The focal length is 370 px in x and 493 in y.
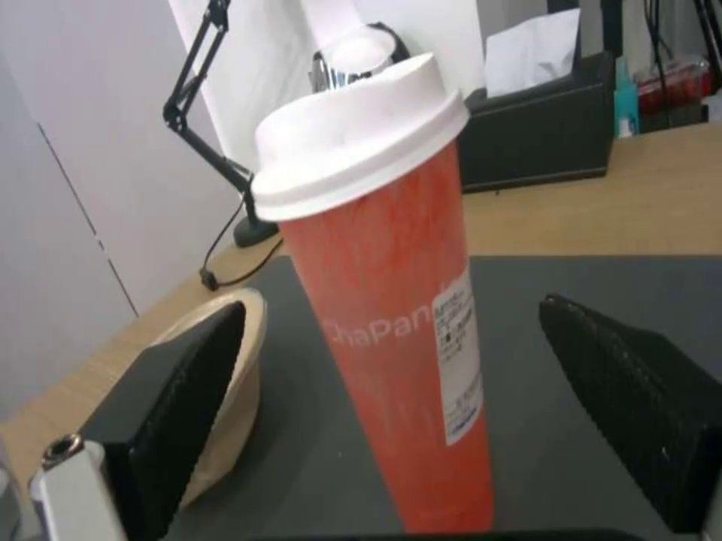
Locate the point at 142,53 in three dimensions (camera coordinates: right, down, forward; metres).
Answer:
(-0.625, -0.468, 1.032)

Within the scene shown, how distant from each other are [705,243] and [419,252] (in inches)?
13.21

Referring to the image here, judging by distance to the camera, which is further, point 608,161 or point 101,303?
point 101,303

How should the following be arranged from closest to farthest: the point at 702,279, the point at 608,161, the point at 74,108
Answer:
the point at 702,279 < the point at 608,161 < the point at 74,108

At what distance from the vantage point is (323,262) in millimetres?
130

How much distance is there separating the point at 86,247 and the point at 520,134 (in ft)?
3.680

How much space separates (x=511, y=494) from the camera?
219 mm

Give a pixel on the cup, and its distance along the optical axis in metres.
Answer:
[392, 300], 0.133 metres

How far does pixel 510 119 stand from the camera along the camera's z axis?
50.1 cm

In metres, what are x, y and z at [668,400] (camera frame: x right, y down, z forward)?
(0.063, 0.020, 0.075)

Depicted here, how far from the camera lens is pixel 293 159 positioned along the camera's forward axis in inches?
4.75

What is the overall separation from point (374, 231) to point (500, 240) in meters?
0.361

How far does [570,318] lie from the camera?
10.5 centimetres

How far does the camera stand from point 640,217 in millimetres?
375

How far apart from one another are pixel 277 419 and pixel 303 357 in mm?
71

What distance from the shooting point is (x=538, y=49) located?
20.02 inches

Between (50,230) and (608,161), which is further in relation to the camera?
(50,230)

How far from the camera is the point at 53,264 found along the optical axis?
0.980m
